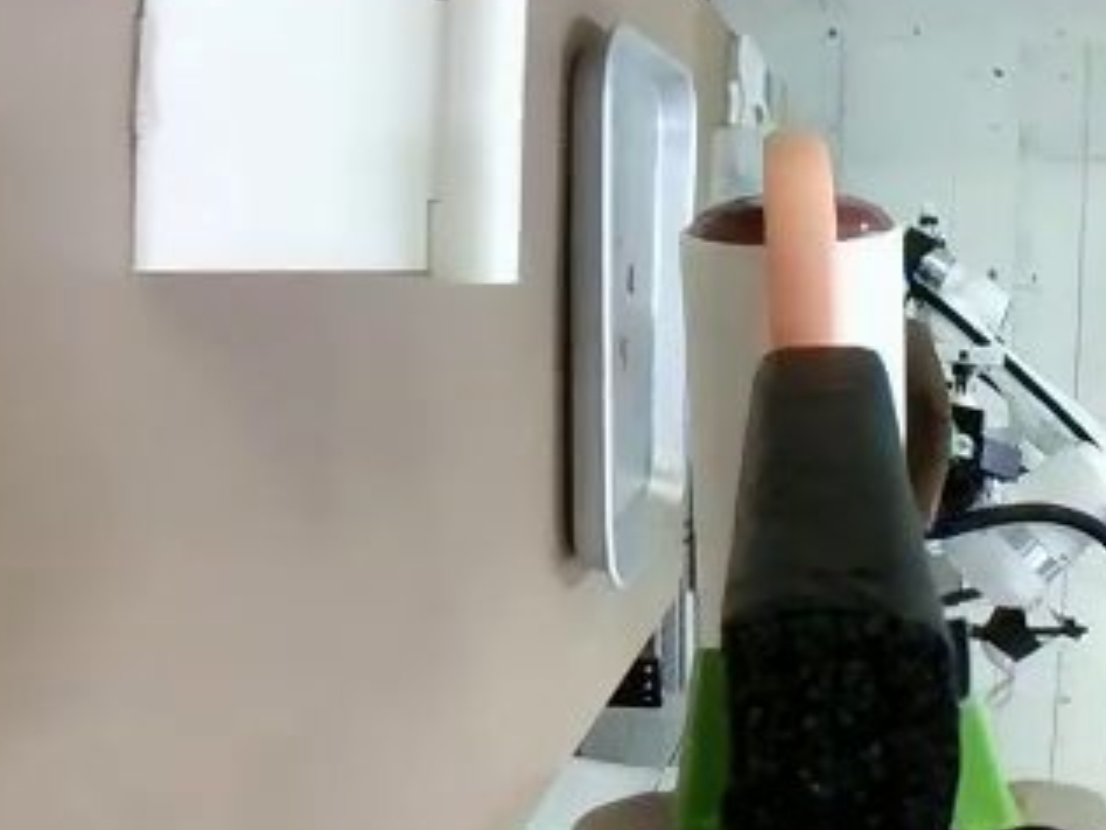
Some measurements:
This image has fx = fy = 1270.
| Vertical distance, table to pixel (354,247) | 5.0 centimeters |
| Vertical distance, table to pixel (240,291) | 0.0 centimeters |
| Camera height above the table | 20.2 centimeters |
